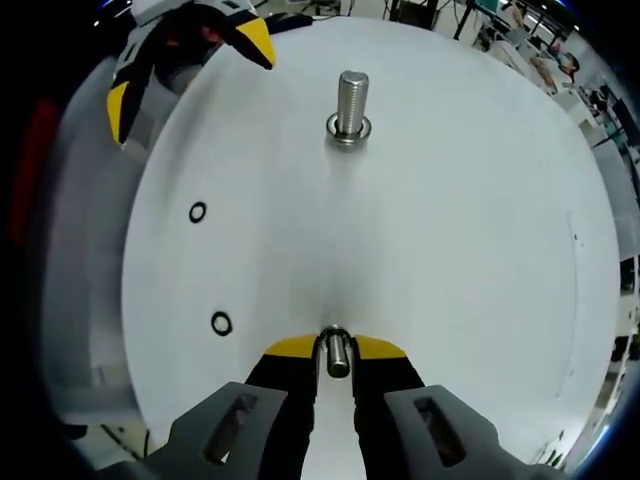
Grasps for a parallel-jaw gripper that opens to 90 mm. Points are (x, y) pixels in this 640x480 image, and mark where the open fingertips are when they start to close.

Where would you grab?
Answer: [[323, 105], [380, 111]]

